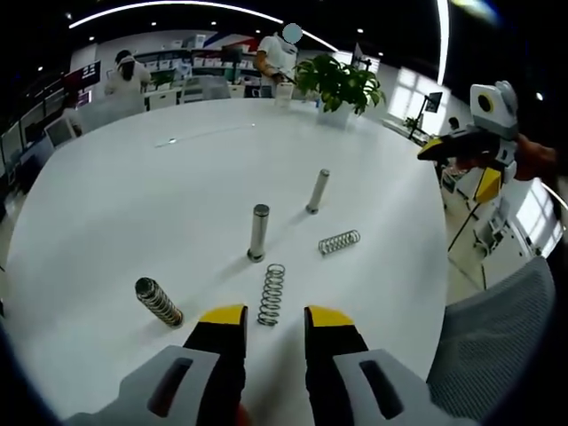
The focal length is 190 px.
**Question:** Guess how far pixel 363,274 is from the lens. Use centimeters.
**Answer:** 17.8 centimeters

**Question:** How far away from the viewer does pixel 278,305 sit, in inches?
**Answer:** 5.6 inches

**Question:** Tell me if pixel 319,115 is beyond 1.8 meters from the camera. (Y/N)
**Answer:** N

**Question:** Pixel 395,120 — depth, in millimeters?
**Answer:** 3739 millimeters

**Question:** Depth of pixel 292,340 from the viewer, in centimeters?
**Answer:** 12.2 centimeters

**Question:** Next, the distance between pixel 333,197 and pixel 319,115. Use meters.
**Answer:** 0.613 meters

